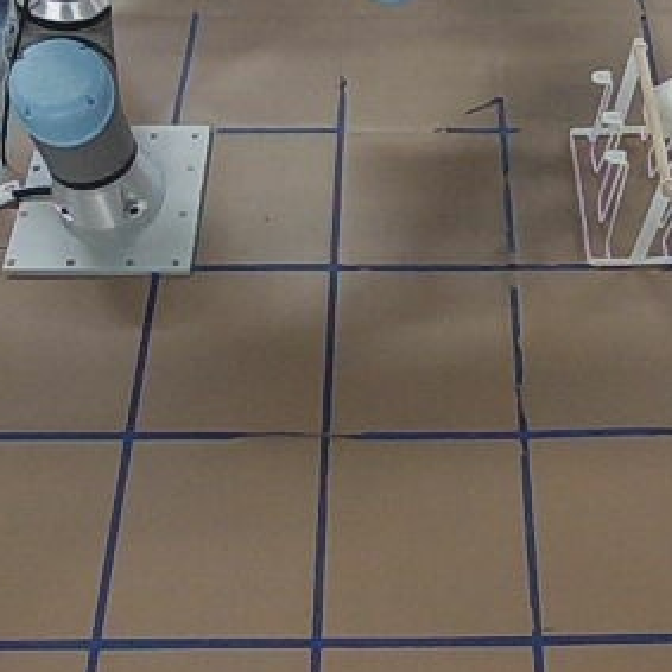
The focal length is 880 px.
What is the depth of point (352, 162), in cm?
126.6
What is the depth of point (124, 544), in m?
1.00
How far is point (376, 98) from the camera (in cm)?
133.3
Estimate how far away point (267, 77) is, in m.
1.35
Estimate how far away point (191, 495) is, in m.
1.03
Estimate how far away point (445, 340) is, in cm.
112.7
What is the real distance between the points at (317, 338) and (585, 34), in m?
0.68
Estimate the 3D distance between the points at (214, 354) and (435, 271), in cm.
30.9
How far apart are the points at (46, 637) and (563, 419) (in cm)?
63.2
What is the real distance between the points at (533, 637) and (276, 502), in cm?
32.5
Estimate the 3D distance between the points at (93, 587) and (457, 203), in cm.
66.9
